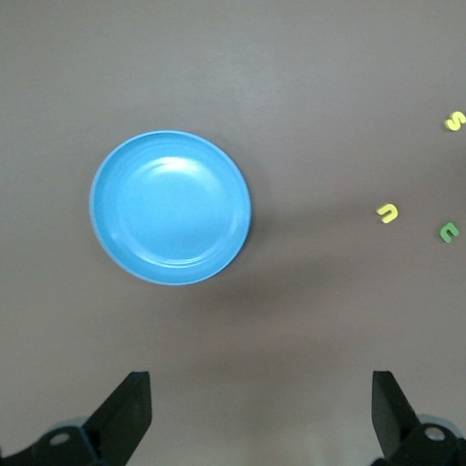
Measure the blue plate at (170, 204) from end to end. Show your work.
True size ≈ 19.7 cm
Edge pixels: (98, 171), (242, 243)
Apparent size = √((242 − 98)² + (243 − 171)²) = 161 px
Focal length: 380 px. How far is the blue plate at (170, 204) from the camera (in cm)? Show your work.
Distance = focal length × true size / apparent size = 380 × 19.7 / 161 = 46.5 cm
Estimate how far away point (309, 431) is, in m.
0.595
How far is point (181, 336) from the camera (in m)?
0.541
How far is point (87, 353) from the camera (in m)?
0.536
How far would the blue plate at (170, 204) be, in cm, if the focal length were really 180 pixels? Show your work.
Distance = focal length × true size / apparent size = 180 × 19.7 / 161 = 22.0 cm
